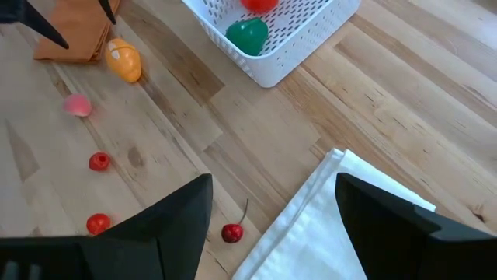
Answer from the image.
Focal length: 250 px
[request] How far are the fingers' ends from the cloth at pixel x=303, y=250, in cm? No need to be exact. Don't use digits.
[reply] eighteen centimetres
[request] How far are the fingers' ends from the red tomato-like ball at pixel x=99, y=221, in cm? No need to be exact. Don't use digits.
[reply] twenty-eight centimetres
